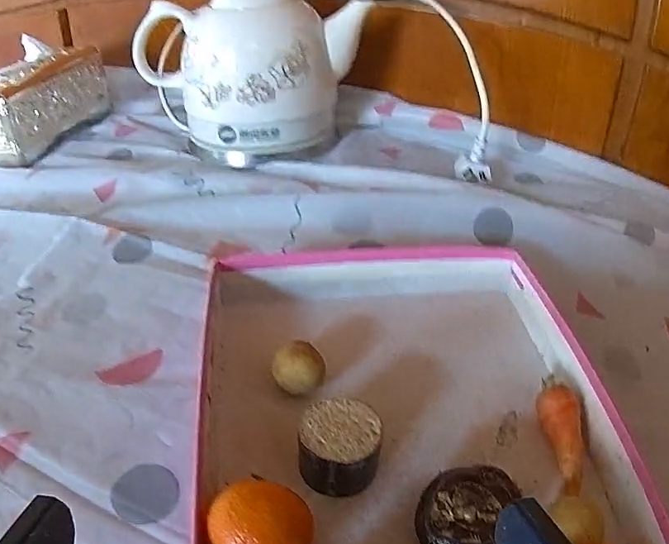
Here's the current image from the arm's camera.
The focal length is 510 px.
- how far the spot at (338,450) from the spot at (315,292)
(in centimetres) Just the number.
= 12.9
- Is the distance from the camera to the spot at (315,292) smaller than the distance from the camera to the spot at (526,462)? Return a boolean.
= false
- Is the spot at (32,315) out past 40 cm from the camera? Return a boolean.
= false
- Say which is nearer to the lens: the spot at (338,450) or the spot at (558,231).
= spot at (338,450)
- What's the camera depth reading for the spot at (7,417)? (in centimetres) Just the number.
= 22.0
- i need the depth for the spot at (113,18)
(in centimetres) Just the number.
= 62.2
